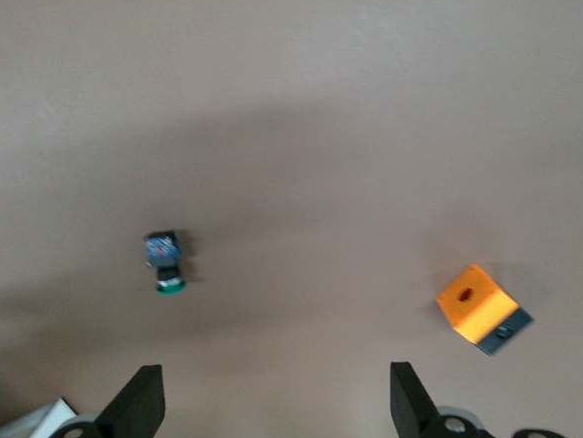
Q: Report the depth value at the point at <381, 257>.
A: 20.0 inches, roughly.
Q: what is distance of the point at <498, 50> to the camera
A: About 16.6 inches.
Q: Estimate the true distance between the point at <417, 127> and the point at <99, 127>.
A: They're about 14.9 inches apart.
